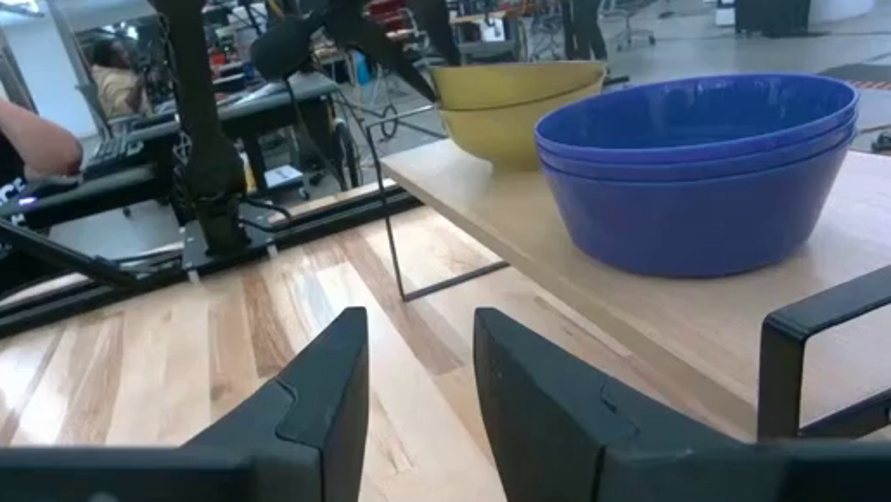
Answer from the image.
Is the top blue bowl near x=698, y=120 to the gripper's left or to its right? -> Right.
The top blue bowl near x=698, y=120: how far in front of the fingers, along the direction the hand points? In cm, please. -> 18.4 centimetres.
